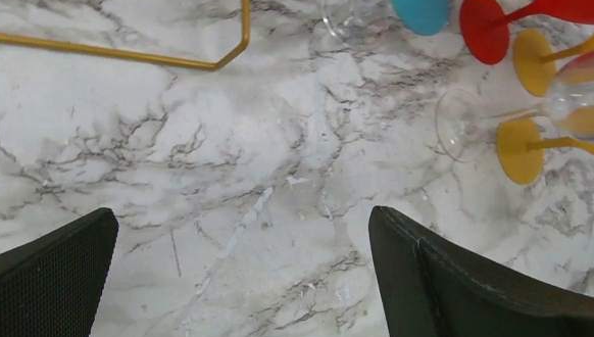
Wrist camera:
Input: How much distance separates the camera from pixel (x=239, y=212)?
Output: About 297 millimetres
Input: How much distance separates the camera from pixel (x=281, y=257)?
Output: About 311 millimetres
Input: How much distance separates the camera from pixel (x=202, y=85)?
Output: About 291 millimetres
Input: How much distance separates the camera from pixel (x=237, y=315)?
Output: About 290 millimetres
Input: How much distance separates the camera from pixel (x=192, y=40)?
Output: About 289 millimetres
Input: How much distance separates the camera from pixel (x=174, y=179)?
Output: About 275 millimetres
